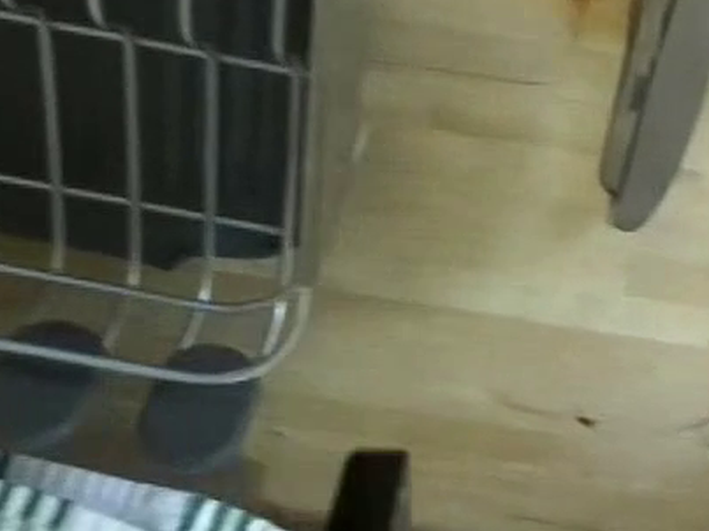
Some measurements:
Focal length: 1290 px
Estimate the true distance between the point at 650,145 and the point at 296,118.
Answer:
approx. 14.2 centimeters
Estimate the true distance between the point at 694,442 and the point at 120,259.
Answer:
approx. 28.2 centimeters
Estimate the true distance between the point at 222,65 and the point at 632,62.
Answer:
approx. 15.4 centimeters
